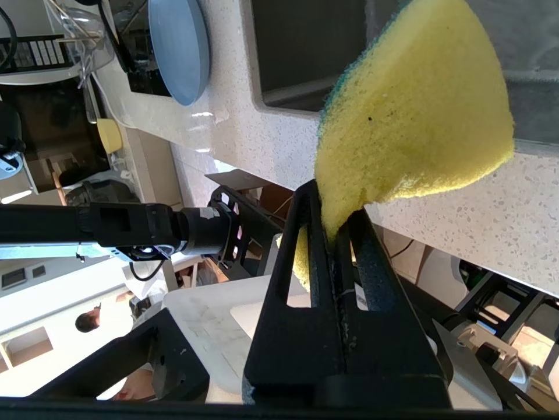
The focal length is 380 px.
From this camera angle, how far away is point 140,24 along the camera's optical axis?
891mm

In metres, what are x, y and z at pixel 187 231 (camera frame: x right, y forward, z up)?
(-0.156, 0.647, -0.037)

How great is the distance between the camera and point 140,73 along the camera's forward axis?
89.8 cm

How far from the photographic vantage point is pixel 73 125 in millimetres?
1311

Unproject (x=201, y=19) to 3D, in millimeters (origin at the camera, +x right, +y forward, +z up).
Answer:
(-112, 543, 275)

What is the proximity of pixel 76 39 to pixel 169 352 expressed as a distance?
1024mm

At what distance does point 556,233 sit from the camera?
0.24 metres

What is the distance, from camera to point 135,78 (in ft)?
3.04

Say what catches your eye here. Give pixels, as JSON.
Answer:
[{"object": "yellow-green sponge", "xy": [416, 110]}]

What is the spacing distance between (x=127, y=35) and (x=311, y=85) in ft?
2.00

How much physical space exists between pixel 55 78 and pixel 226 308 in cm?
117.6

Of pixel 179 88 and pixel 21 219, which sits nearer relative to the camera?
pixel 21 219

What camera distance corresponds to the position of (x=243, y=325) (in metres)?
0.37

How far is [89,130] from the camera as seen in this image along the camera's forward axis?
1.34m

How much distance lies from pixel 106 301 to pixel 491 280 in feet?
11.87

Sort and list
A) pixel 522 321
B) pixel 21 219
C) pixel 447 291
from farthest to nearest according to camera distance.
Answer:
1. pixel 447 291
2. pixel 522 321
3. pixel 21 219

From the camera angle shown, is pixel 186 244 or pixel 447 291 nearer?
pixel 186 244

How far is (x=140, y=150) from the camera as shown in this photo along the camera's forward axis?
1259 millimetres
